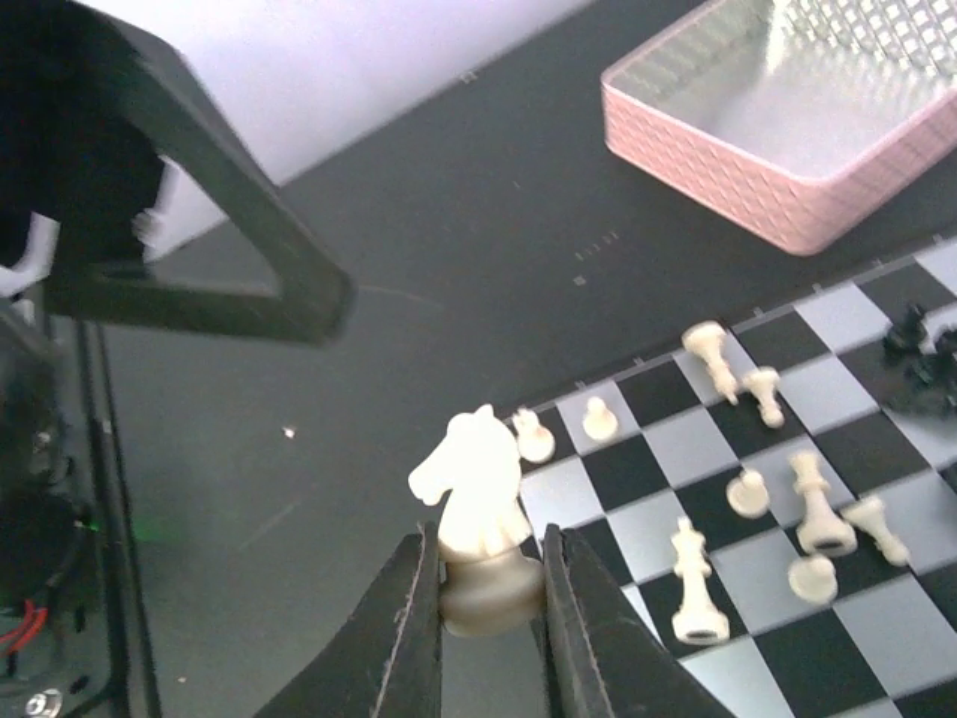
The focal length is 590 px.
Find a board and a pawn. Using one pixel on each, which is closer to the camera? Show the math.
Board: at (872, 654), depth ≈ 20.4 cm
Pawn: at (600, 422), depth ≈ 27.6 cm
Depths: 20.4 < 27.6
Closer: board
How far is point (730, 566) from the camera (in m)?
0.232
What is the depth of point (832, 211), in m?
0.302
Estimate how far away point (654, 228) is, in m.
0.365
